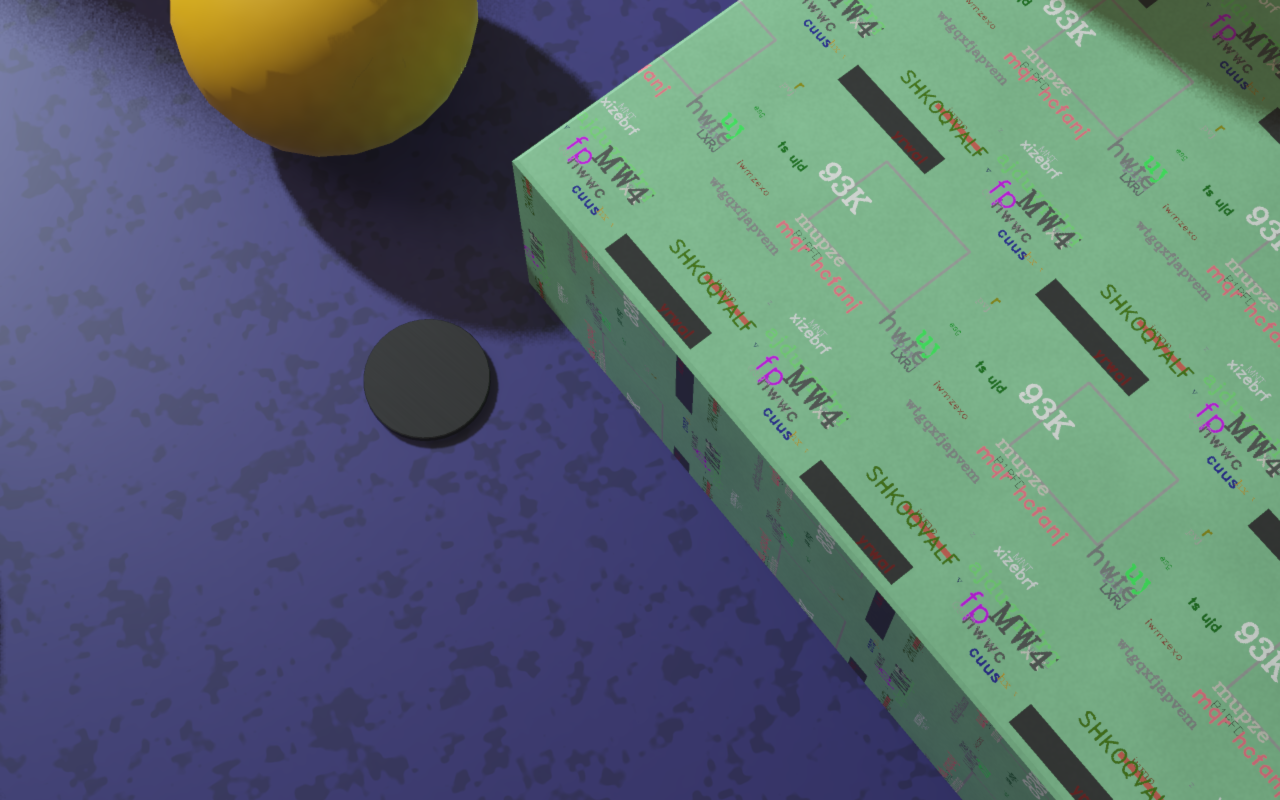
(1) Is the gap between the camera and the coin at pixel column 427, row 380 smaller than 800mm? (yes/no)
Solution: yes
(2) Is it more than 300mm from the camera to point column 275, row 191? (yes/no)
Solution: yes
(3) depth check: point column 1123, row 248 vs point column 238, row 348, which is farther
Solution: point column 238, row 348
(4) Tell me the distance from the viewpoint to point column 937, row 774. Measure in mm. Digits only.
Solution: 407
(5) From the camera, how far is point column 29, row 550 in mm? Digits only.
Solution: 422
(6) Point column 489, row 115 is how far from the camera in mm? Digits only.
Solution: 452
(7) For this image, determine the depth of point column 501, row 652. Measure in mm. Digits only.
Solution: 415
